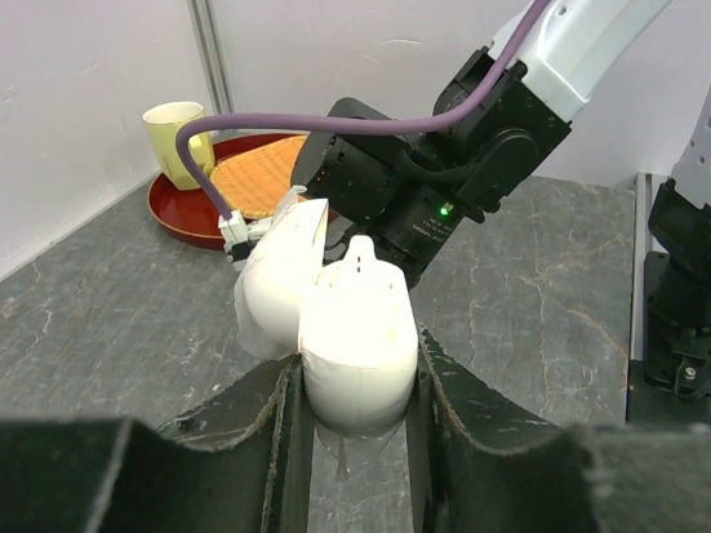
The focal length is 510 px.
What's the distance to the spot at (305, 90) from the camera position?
0.874 meters or so.
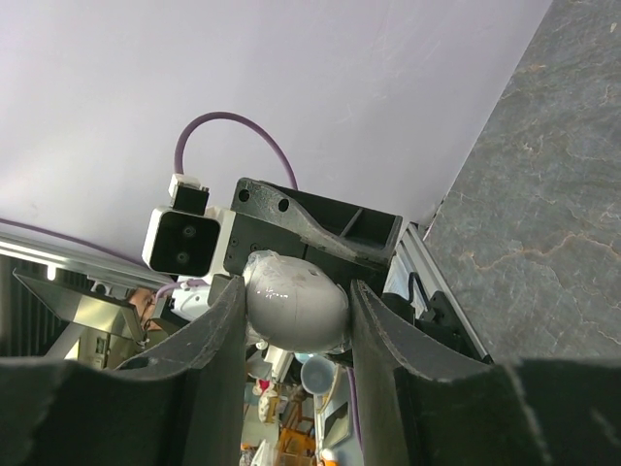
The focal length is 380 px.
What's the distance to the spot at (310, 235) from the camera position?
0.183 meters or so.
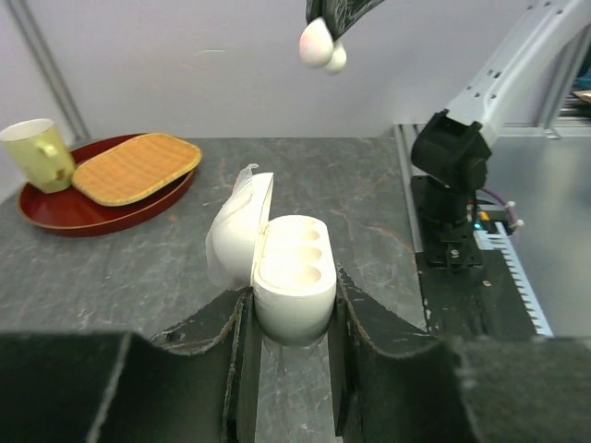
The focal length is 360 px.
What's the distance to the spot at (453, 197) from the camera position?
0.472 meters or so.
